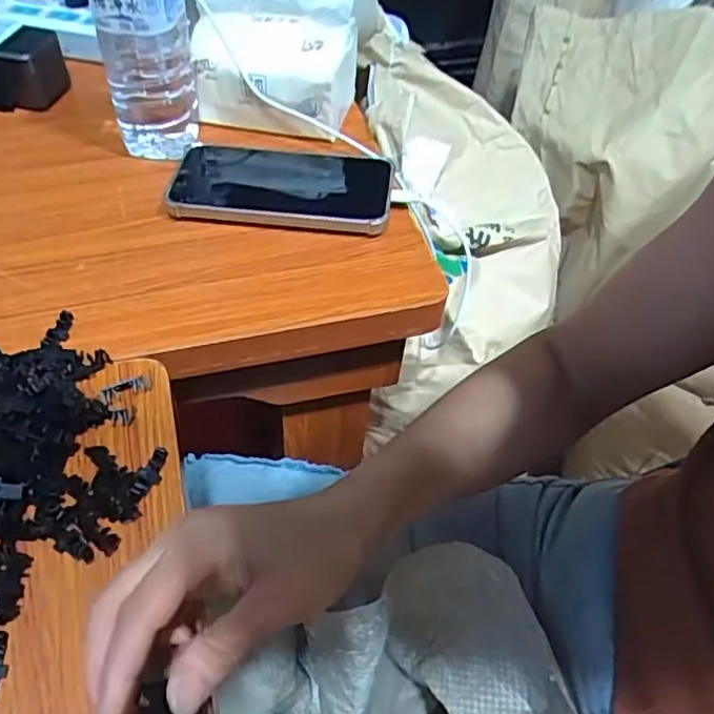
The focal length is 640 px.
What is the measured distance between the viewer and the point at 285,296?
0.45m

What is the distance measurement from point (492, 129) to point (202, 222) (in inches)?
16.14

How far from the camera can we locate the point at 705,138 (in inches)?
34.99

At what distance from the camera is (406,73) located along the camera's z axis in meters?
0.74

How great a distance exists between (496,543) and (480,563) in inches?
2.47

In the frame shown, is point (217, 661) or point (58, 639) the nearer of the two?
point (217, 661)

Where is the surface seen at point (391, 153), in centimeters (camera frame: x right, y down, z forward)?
(2.6, -16.9, 56.3)

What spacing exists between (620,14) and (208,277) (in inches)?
32.06

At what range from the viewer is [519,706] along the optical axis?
15.62 inches

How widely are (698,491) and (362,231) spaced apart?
0.27 metres

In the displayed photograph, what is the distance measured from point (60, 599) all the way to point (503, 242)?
0.54m

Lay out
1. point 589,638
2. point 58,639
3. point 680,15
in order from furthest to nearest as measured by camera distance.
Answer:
point 680,15 → point 589,638 → point 58,639

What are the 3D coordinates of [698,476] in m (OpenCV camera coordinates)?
(0.179, 0.065, 0.356)

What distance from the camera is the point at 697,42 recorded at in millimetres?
903

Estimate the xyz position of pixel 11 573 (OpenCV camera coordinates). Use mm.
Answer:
(-177, 111, 302)

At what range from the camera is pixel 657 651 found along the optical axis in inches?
12.58

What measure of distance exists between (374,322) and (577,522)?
7.48 inches

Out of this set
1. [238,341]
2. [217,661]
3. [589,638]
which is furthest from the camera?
[238,341]

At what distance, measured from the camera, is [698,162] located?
35.02 inches

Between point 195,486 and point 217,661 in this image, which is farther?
point 195,486

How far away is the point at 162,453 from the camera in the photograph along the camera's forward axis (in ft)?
1.16

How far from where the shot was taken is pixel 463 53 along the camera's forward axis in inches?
51.51

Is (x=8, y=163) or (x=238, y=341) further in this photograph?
(x=8, y=163)
